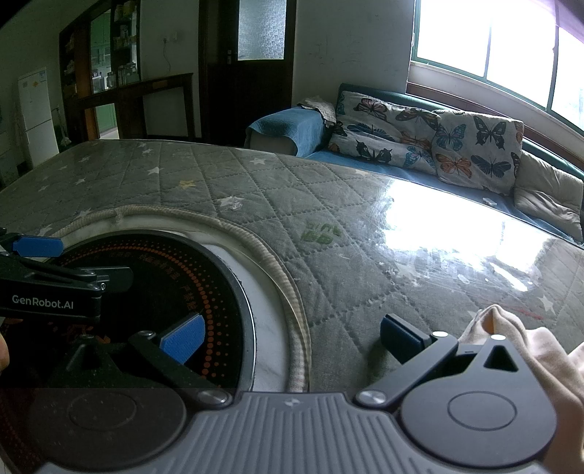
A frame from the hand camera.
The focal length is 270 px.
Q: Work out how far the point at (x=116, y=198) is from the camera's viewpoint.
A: Somewhere near 27.2 centimeters.
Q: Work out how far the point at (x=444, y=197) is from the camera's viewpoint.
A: Somewhere near 31.1 centimeters.
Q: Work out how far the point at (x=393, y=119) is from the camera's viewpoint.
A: Somewhere near 131.9 centimeters.
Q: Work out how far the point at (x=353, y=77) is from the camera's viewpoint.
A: Somewhere near 148.0 centimeters.
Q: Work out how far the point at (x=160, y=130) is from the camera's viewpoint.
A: Somewhere near 230.4 centimeters.
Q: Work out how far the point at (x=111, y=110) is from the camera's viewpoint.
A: Somewhere near 299.8 centimeters.
